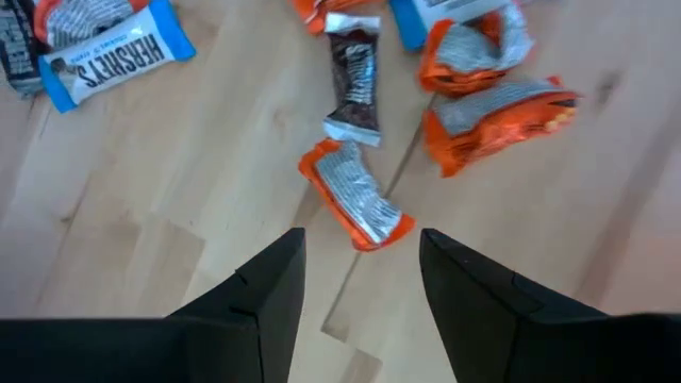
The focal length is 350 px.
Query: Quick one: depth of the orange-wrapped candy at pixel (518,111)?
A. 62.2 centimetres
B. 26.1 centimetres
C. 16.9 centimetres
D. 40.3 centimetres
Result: C
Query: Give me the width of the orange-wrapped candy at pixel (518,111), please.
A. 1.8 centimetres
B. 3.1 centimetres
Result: B
